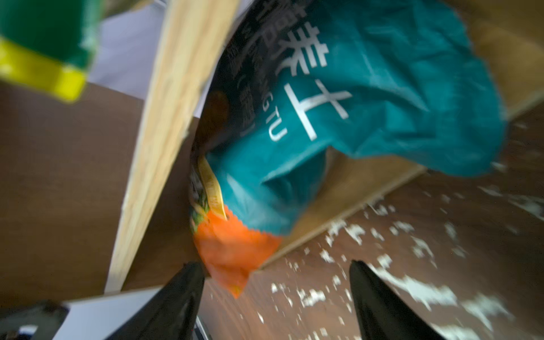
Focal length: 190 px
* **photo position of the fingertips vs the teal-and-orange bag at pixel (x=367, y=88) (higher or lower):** lower
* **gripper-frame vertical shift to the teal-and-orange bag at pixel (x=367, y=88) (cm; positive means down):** -7.8
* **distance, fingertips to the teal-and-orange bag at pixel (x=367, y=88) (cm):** 9.5
